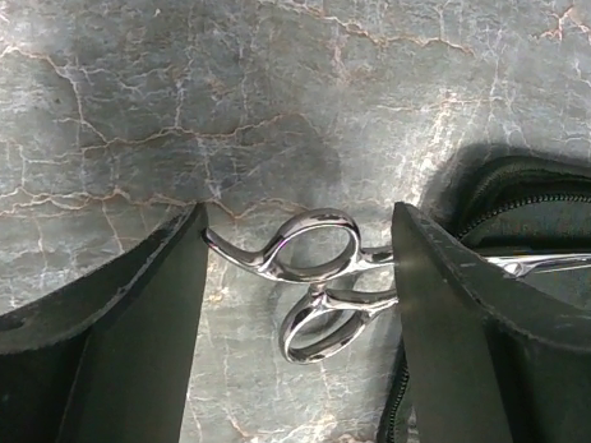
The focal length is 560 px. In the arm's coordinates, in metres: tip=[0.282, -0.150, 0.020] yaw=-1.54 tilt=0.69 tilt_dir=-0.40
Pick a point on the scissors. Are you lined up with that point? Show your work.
Scissors: pixel (327, 301)
Where the gripper would land if lowered straight down: (287, 204)
Offset right in the image ≈ 0.013 m
Offset up in the image ≈ -0.035 m
Image right, in the arm's axes = (cos(yaw), sin(yaw)) = (cos(-1.54), sin(-1.54)) = (0.031, -1.000)
Image up, in the arm's axes = (-sin(yaw), cos(yaw)) = (1.000, 0.031)
Move = offset right × image right + offset up × image up = 0.013 × (0.031, -1.000) + (-0.035) × (1.000, 0.031) = (-0.035, -0.014) m
New position = tip + move = (0.282, -0.150) + (-0.035, -0.014) = (0.247, -0.164) m
Length of the move = √((-0.035)² + (-0.014)²) = 0.038 m
Lined up (within 0.02 m)? 0.038 ≥ 0.02, so no
